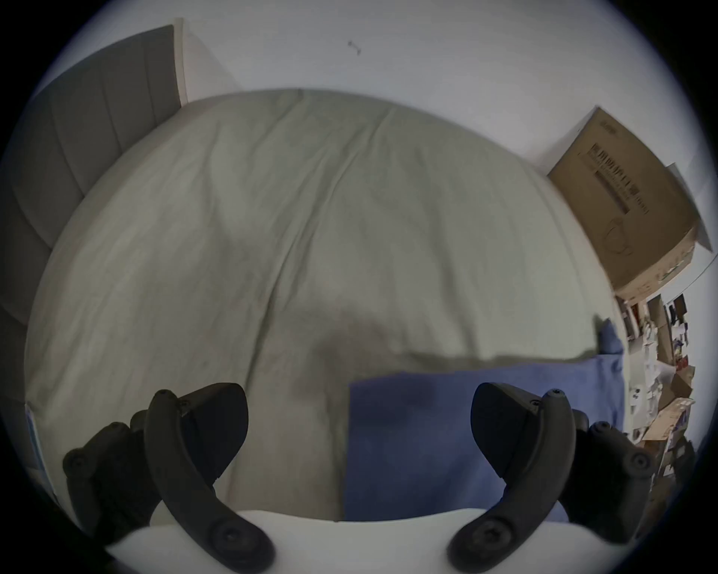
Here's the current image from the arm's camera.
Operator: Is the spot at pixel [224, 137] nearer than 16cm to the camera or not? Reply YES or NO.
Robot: NO
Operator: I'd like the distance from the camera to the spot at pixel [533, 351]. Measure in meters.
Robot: The spot at pixel [533, 351] sits about 0.174m away.
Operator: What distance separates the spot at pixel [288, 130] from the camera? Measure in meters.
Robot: 0.282m.
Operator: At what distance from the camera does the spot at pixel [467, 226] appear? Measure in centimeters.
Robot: 24.0cm from the camera.
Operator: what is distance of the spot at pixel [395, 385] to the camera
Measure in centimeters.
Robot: The depth is 13.7cm.
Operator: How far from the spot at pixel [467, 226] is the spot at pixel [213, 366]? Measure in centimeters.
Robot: roughly 29.7cm
